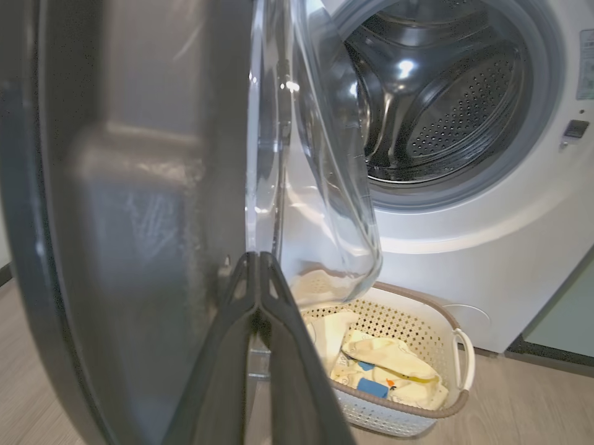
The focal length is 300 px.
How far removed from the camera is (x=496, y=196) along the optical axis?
1.592 ft

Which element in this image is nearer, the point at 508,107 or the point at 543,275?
the point at 508,107

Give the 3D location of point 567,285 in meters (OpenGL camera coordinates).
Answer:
(0.434, -0.101, -0.525)

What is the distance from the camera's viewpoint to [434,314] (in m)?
0.592

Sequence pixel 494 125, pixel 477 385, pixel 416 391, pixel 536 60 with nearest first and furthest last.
pixel 536 60, pixel 494 125, pixel 416 391, pixel 477 385

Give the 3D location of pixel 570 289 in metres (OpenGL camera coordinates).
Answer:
(0.442, -0.109, -0.529)

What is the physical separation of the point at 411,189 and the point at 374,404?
335 mm

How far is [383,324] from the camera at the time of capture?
65.0cm

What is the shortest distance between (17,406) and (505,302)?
0.943 metres

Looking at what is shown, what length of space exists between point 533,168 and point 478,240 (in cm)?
13.3

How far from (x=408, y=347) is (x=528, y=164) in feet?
1.262

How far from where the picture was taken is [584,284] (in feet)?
1.693

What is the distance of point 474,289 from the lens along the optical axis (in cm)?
57.8

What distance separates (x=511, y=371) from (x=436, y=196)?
1.409ft

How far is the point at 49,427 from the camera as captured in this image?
19.61 inches

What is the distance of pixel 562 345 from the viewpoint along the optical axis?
60.5cm

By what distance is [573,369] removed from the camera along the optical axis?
2.193 feet

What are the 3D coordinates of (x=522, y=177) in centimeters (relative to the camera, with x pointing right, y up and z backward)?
(31.8, 6.4, -45.9)

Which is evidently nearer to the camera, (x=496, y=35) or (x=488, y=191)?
(x=496, y=35)

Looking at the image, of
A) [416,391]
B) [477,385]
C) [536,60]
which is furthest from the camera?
[477,385]

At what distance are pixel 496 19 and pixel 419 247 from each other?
34.7cm

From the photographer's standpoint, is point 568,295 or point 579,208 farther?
point 568,295

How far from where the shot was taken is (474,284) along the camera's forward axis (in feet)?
1.872
